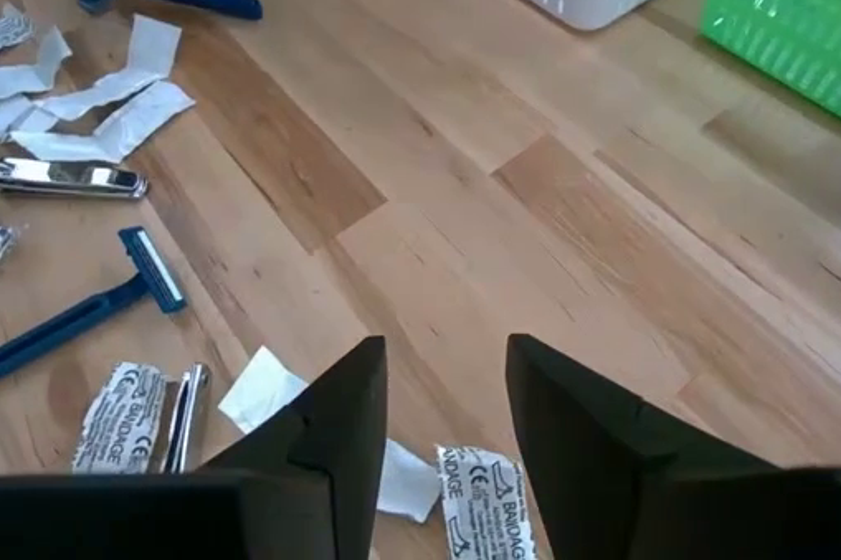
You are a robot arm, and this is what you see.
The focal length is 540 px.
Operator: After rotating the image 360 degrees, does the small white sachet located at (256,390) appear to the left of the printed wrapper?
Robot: yes
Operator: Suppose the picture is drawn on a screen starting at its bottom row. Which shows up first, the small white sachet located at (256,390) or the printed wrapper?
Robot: the printed wrapper
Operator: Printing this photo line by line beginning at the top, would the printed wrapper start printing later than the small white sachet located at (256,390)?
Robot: yes
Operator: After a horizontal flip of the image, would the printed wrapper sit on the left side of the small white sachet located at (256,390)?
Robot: yes
